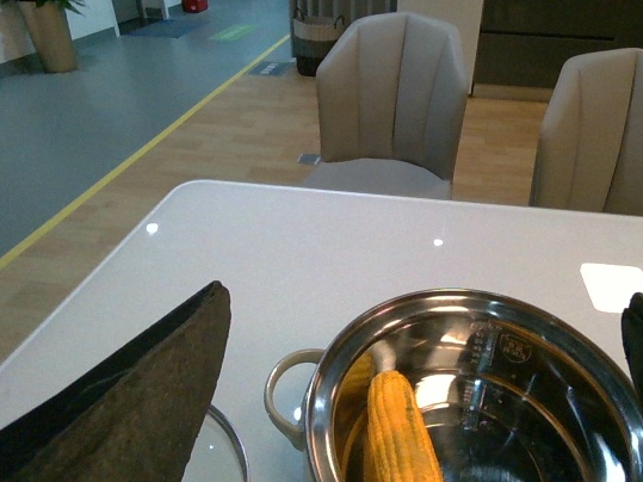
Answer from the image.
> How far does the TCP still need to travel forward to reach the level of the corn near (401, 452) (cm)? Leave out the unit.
10.2
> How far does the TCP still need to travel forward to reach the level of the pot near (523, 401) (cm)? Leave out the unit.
19.1
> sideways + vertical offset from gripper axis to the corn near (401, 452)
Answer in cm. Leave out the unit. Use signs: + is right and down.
[0.4, 21.5]
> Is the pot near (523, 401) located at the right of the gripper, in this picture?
Yes
